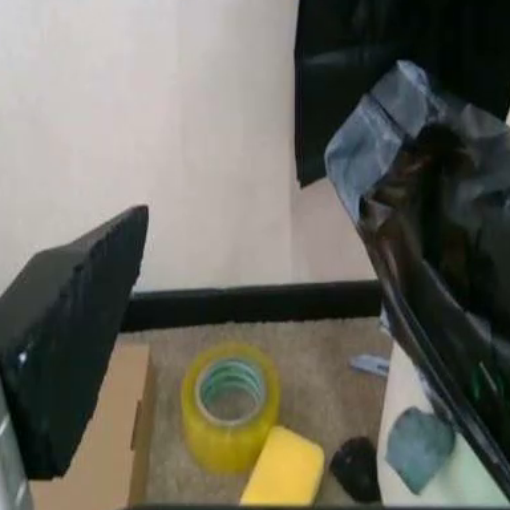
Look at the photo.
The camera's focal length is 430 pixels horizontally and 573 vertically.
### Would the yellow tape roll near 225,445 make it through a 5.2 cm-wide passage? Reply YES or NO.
NO

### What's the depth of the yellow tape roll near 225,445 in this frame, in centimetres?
About 49 cm from the camera.

